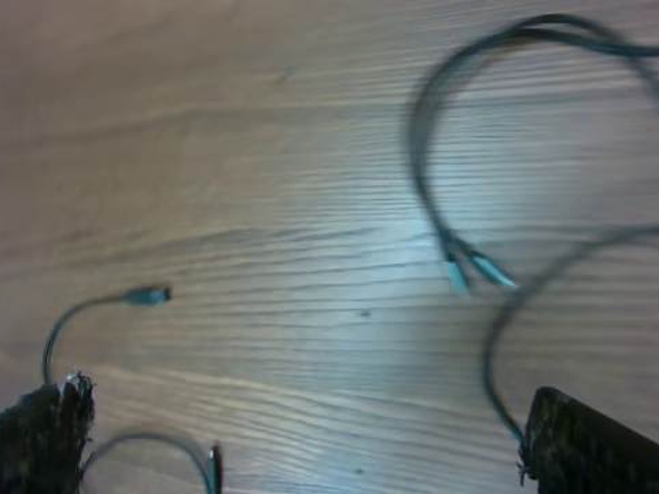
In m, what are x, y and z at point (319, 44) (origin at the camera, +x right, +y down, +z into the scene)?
(-0.008, -0.153, 0.335)

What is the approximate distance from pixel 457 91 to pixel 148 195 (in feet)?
0.860

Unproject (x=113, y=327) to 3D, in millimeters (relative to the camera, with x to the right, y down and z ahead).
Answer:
(-193, 72, 390)

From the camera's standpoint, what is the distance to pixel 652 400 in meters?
0.273

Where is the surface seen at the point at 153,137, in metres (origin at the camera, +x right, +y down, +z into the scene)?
(-0.153, -0.094, 0.378)

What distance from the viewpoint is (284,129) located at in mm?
343

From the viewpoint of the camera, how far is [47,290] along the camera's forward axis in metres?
0.413

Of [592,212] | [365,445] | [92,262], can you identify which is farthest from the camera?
[92,262]

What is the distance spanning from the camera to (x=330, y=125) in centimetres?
33.3

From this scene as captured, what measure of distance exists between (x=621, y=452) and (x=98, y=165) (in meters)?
0.427

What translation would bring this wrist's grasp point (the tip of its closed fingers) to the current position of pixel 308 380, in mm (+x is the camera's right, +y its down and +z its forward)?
(-13, 67, 241)

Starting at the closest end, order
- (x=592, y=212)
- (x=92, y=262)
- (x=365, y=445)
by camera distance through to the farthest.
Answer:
(x=592, y=212)
(x=365, y=445)
(x=92, y=262)

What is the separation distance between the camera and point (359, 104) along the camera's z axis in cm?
32.6

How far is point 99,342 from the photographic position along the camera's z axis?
39.4cm

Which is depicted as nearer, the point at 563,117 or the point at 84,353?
the point at 563,117

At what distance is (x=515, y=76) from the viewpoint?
296 millimetres

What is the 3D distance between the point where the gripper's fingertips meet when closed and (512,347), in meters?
0.238

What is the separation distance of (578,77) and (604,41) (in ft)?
0.083

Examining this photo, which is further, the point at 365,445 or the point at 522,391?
the point at 365,445

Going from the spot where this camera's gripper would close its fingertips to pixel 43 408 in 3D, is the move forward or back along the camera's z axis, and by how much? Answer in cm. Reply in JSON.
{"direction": "back", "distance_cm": 1.8}

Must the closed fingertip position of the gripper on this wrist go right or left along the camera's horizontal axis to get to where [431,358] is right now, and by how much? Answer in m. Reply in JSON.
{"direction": "right", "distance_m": 0.074}

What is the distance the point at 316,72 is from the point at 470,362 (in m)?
0.238

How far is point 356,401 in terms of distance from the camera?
0.326 metres

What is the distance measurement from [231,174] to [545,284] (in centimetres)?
24.2

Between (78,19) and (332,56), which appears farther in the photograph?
(78,19)

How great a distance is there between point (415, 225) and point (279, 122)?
132 millimetres

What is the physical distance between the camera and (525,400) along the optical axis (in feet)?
0.963
